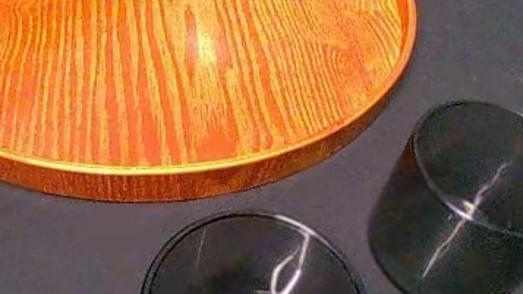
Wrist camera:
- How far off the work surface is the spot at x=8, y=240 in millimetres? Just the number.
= 0
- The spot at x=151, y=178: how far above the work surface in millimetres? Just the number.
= 18
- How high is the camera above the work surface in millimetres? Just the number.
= 205
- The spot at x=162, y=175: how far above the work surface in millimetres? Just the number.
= 20
